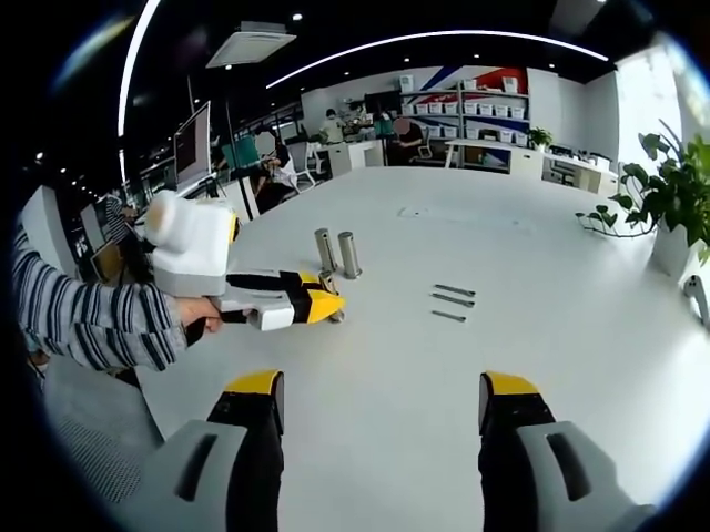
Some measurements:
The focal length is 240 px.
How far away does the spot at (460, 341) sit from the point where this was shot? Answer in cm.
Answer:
21.5 centimeters
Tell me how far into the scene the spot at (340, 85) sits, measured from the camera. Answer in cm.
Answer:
449.9 centimeters
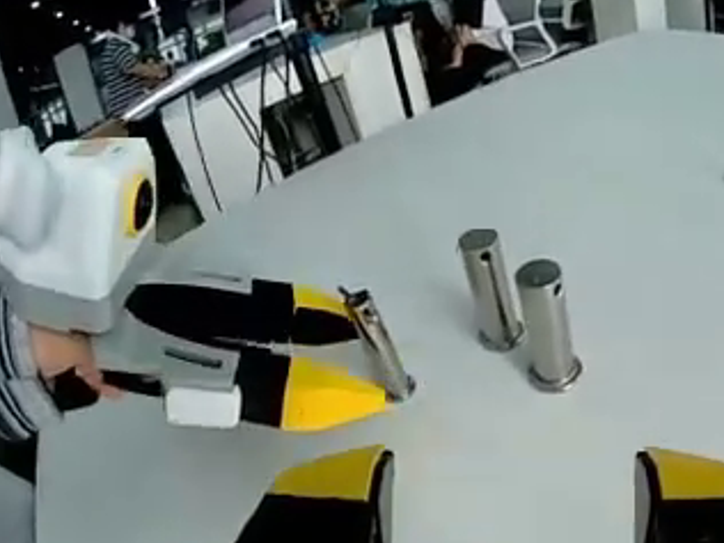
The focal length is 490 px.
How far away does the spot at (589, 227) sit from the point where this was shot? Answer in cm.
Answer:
30.7 centimeters
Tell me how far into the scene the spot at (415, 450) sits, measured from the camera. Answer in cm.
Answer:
21.5 centimeters
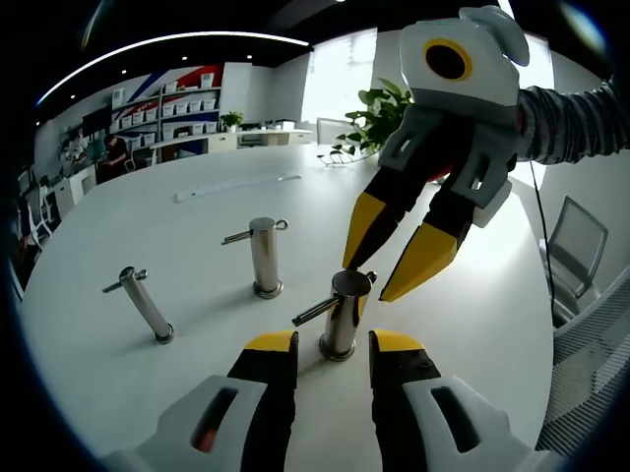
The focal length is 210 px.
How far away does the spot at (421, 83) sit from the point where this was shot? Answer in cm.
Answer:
9.2 centimeters
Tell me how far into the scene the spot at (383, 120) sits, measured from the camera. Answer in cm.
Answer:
62.1 centimeters
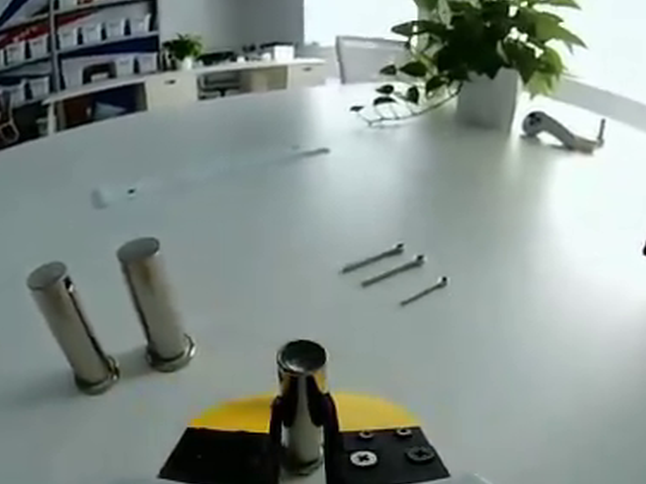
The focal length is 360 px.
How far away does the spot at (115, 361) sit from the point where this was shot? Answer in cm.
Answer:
16.0 centimeters
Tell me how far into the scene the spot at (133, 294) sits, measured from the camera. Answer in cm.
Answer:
14.0 centimeters
